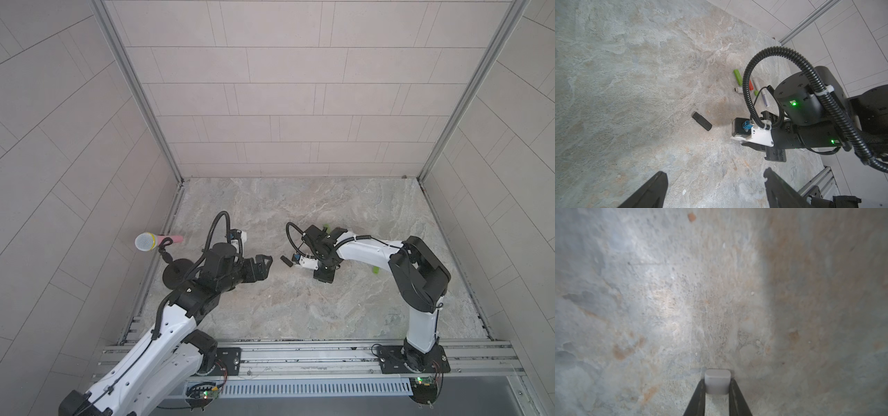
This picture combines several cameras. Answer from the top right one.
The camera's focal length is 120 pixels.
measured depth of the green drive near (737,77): 39.2 centimetres
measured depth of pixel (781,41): 74.8 centimetres
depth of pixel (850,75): 54.6 centimetres
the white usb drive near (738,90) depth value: 37.7 centimetres
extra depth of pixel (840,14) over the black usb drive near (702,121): 28.9 centimetres
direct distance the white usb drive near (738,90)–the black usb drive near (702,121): 16.8 centimetres
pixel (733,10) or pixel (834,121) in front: pixel (834,121)
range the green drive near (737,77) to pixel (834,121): 27.9 centimetres
